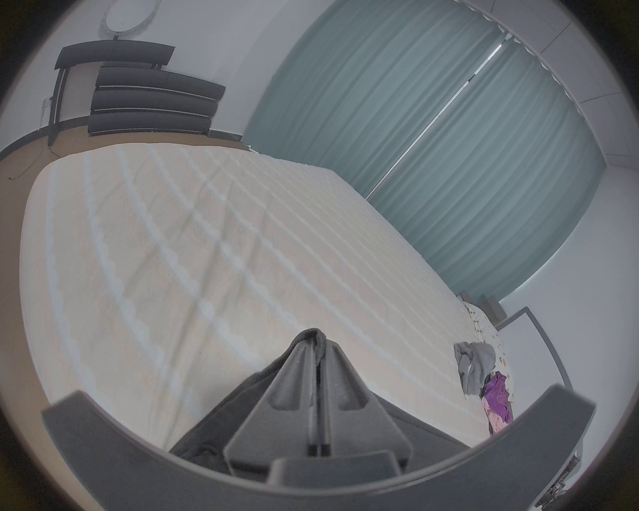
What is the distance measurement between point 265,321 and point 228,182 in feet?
1.05

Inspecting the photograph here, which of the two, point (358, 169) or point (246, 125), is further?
point (246, 125)

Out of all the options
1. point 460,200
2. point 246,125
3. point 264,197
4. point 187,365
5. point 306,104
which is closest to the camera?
point 187,365

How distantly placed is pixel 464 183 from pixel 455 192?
0.353 feet

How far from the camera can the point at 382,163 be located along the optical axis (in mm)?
1280

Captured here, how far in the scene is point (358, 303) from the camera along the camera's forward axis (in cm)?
34.6

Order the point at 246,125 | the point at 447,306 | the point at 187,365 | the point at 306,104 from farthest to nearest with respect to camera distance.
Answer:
the point at 246,125 → the point at 306,104 → the point at 447,306 → the point at 187,365

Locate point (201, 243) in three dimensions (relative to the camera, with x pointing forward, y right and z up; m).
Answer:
(0.219, -0.169, 0.019)

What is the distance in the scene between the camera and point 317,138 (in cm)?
141.3

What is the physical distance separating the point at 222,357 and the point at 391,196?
1.52 m

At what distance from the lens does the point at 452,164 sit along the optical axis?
104.6 centimetres

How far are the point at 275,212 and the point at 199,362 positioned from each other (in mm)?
323

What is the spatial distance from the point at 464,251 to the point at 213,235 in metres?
1.74

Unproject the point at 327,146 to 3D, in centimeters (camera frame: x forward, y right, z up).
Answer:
(140.9, 7.6, 99.5)

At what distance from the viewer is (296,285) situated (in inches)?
10.99

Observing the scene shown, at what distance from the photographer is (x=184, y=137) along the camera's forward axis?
1.13 m

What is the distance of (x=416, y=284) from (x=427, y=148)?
3.786 feet

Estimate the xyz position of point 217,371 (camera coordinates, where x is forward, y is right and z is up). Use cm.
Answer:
(13.8, -10.3, -11.7)

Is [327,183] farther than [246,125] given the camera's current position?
No

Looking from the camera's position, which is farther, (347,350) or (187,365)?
(347,350)

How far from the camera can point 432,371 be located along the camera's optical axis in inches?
13.16

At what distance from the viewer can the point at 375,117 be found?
115.1 centimetres

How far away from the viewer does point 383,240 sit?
0.77 m
